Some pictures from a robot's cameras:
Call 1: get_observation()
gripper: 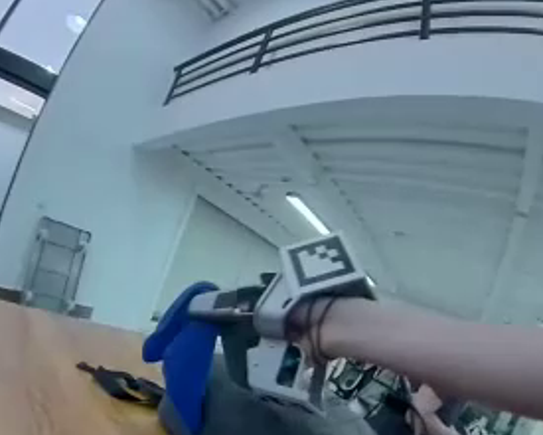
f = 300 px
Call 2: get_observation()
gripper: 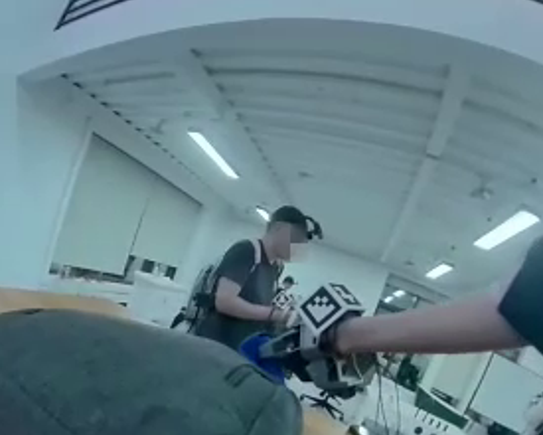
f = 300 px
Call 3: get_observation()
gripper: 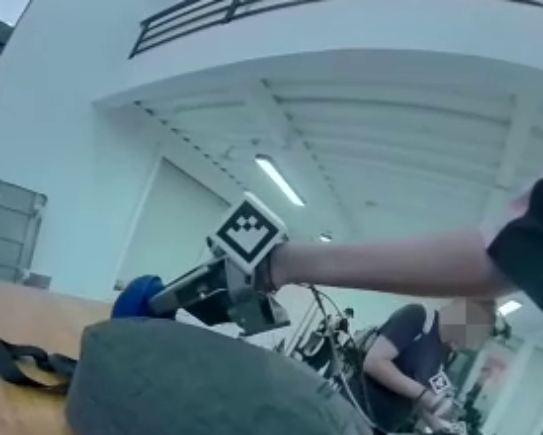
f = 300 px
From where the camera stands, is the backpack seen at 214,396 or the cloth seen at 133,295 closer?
The backpack.
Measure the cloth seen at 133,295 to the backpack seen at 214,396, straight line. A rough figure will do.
0.21 metres.
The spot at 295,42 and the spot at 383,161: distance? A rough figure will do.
1.62 metres.
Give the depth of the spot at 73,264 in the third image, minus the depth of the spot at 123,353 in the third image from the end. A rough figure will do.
2.63 metres.
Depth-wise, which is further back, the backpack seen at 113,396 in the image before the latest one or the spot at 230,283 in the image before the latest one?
The spot at 230,283 in the image before the latest one.
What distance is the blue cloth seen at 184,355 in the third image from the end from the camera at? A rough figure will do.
0.31 metres.
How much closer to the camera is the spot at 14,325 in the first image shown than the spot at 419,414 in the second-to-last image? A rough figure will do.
2.66 metres.
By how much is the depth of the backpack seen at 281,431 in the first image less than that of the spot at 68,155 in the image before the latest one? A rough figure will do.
3.15 metres.
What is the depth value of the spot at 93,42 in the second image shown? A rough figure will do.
2.20 metres.
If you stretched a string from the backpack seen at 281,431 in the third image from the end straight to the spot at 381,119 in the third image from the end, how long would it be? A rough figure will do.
2.50 metres.
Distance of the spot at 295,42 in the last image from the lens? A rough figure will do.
1.98 metres.
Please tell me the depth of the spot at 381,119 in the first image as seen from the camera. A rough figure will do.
2.43 metres.
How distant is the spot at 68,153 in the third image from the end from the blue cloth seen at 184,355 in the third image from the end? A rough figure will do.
3.75 metres.
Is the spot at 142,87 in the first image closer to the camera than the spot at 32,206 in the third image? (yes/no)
No.
